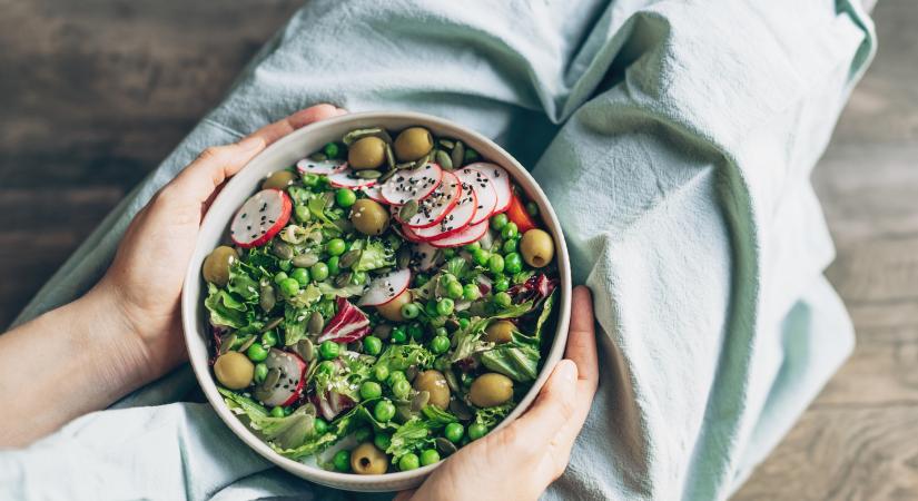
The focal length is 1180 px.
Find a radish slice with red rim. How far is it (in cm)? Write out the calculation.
Position in the image: (412, 184)
Edges: (382, 195), (442, 172)
Span in the image = √((442 - 382)² + (195 - 172)²) = 64 px
Actual span ≈ 3.4 cm
Depth = focal length · actual span / span in the image = 1180 · 3.4 / 64 = 62.7 cm
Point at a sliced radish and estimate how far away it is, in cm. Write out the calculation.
Position in the image: (452, 217)
Edges: (424, 239), (475, 197)
Span in the image = √((475 - 424)² + (239 - 197)²) = 66 px
Actual span ≈ 3.4 cm
Depth = focal length · actual span / span in the image = 1180 · 3.4 / 66 = 60.8 cm
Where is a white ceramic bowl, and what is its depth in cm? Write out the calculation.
Position in the image: (288, 158)
Edges: (198, 379), (509, 155)
Span in the image = √((509 - 198)² + (379 - 155)²) = 383 px
Actual span ≈ 19.7 cm
Depth = focal length · actual span / span in the image = 1180 · 19.7 / 383 = 60.7 cm
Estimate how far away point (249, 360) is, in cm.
59.2
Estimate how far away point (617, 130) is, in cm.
64.0
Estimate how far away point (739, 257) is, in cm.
63.7
